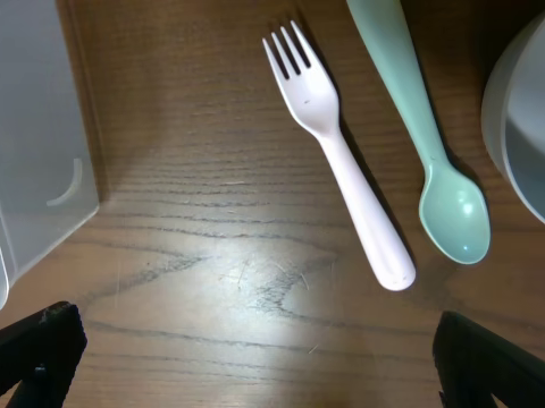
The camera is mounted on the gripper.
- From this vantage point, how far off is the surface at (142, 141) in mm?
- 211 mm
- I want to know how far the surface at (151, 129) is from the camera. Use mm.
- 208 mm
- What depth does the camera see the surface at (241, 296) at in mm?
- 239 mm
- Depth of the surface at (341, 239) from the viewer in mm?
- 221 mm
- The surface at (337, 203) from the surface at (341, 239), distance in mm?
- 23 mm
